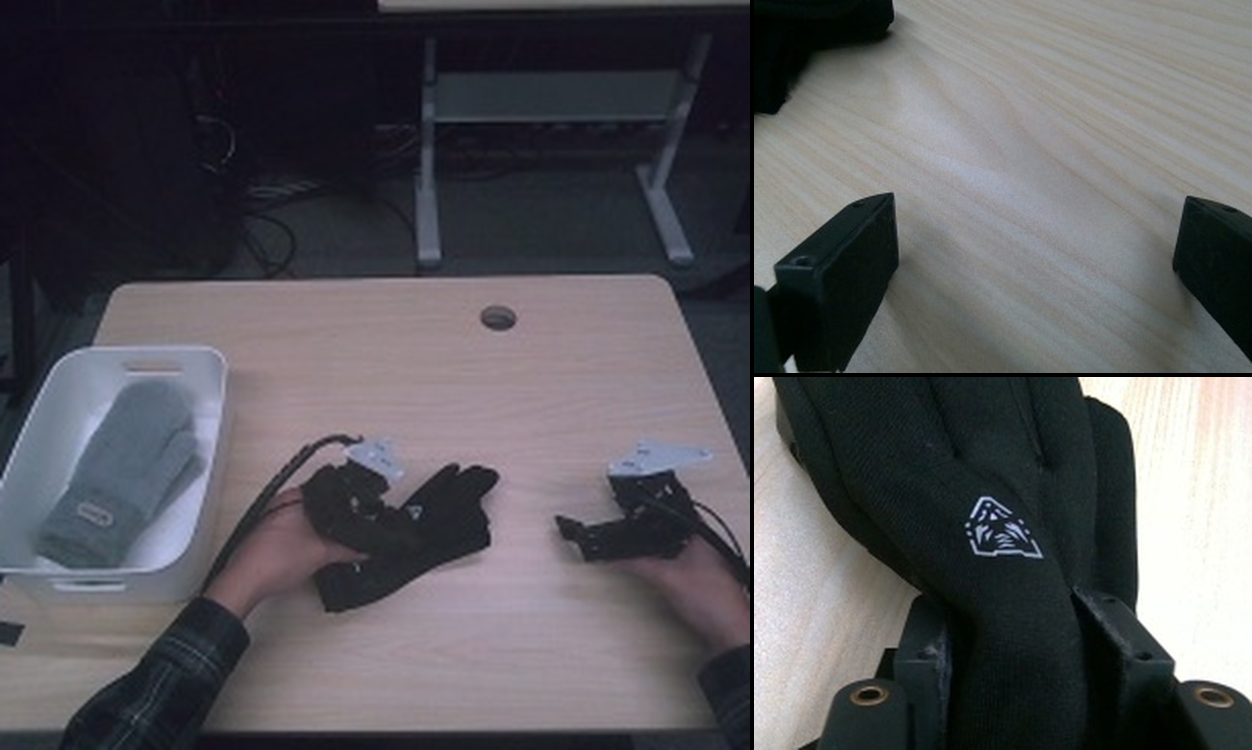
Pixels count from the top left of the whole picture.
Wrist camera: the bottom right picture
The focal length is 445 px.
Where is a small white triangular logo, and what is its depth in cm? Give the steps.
Pixel: (1006, 531)
Edge pixels: (965, 525), (1026, 527)
Span in pixels = sqrt((1026 - 965)^2 + (527 - 525)^2) = 61 px
True span: about 1.2 cm
Depth = focal length * true span / span in pixels = 445 * 1.2 / 61 = 8.8 cm
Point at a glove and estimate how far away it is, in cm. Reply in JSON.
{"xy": [1012, 649], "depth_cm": 8.0}
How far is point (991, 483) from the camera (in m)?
0.094
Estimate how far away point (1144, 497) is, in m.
0.147
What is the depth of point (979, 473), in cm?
9.5
